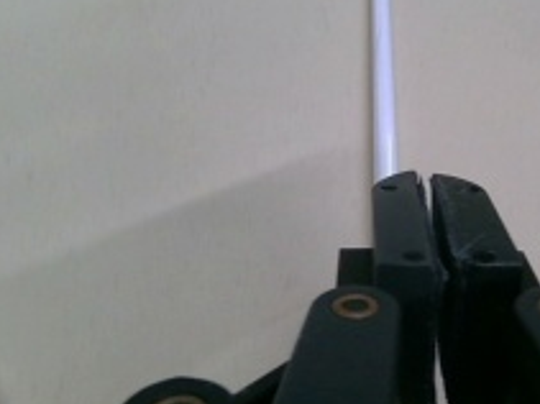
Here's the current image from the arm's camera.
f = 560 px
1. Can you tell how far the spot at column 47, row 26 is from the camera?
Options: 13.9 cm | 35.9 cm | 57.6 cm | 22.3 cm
13.9 cm
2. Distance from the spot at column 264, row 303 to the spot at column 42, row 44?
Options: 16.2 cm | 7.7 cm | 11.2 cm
7.7 cm
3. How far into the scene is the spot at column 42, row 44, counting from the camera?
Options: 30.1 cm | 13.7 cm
13.7 cm
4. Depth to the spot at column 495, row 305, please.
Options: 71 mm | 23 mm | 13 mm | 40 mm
71 mm
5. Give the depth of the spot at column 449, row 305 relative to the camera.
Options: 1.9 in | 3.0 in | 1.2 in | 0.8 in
3.0 in
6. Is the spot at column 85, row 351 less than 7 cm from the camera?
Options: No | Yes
No
